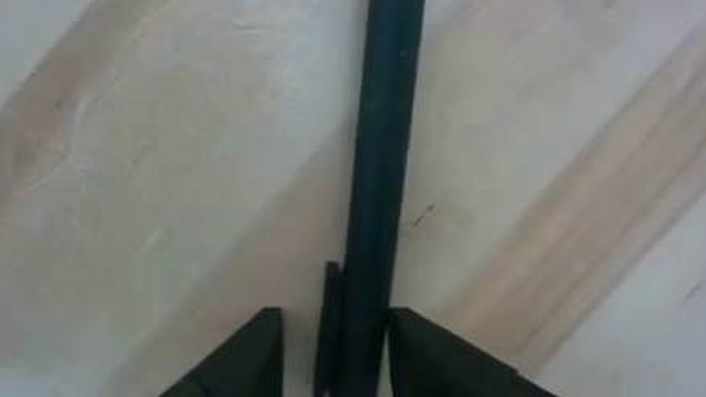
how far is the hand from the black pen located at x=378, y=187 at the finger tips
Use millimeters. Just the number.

32

